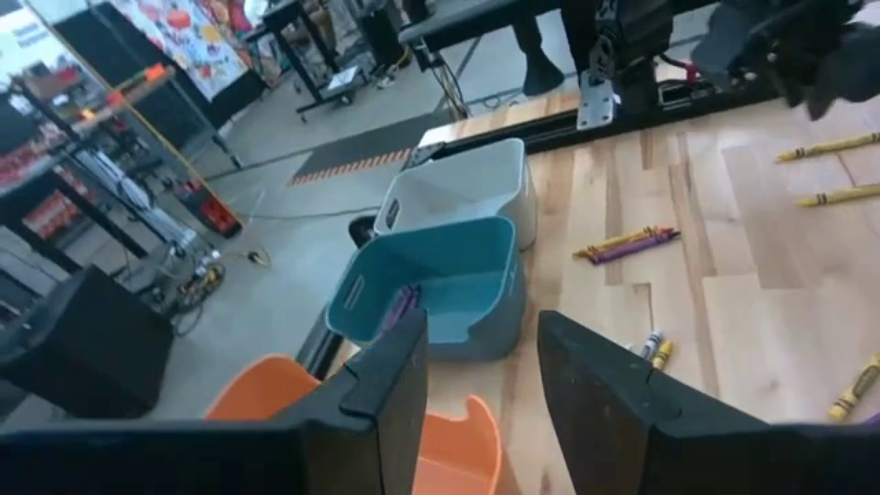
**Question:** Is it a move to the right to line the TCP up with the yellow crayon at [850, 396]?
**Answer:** Yes.

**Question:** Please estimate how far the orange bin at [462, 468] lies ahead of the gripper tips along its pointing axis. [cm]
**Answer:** 19.1 centimetres.

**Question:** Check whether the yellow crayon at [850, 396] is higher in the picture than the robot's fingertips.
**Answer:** No.

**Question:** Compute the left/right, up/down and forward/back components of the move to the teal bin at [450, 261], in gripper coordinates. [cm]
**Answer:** Left by 0.4 centimetres, then down by 13.9 centimetres, then forward by 40.3 centimetres.

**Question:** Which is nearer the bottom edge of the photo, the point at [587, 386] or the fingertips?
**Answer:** The point at [587, 386].

